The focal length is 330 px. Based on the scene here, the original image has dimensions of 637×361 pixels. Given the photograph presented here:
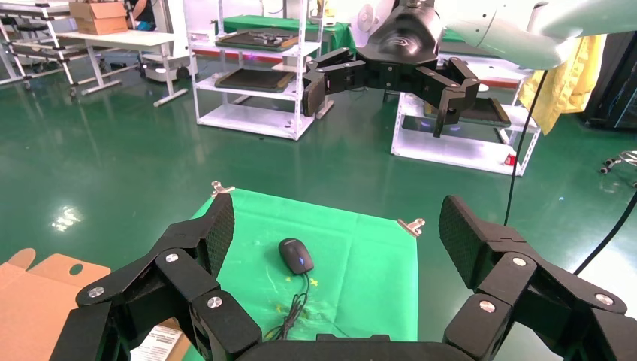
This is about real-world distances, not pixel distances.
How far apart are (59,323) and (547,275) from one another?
73.2cm

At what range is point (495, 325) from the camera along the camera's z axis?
0.080 meters

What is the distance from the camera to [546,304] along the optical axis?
3.88 inches

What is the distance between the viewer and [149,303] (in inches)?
3.90

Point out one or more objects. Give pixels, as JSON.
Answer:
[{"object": "black mouse", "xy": [297, 256]}]

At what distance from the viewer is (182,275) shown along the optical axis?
3.83 inches

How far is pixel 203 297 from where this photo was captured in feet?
0.292

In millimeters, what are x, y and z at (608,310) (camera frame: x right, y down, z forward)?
(78, 34, 88)

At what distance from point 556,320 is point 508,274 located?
0.064 ft

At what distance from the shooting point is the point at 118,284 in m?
0.095

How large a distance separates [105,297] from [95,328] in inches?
0.48

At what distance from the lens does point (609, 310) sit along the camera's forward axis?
0.286 ft

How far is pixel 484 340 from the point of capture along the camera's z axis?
75 mm

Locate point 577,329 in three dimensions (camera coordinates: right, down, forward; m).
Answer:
(0.074, 0.042, 0.093)
